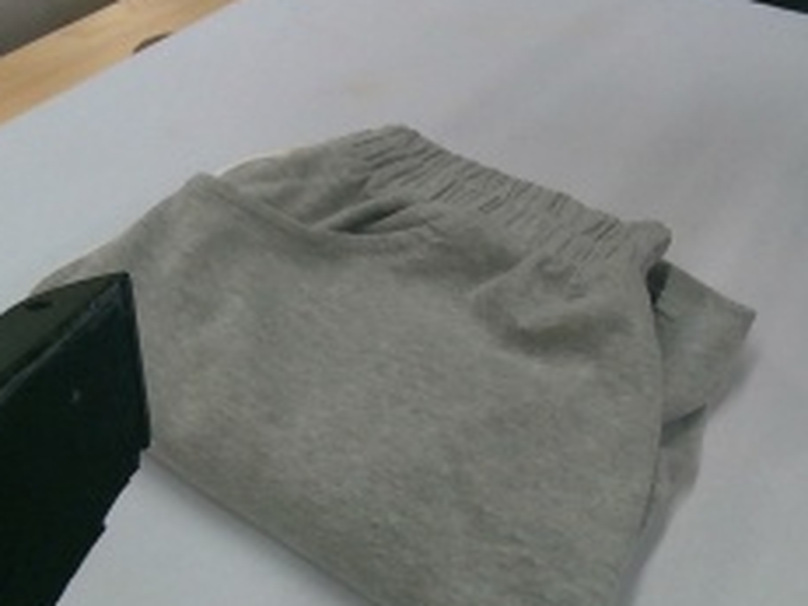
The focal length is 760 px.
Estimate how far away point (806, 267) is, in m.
0.34
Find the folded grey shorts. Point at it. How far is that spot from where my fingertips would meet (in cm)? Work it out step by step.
Where the fingertips would meet: pixel (505, 300), depth: about 11.2 cm
Folded grey shorts: pixel (431, 376), depth: about 25.8 cm
Ahead = object depth - fingertip depth = 25.8 - 11.2 = 14.6 cm
Right of the fingertips: about -1.2 cm
Down from the fingertips: about 2.8 cm
Distance = sqrt(ahead^2 + right^2 + down^2) = sqrt(14.6^2 + (-1.2)^2 + 2.8^2) = 14.9 cm
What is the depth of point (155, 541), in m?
0.24
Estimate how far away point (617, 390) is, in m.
0.25
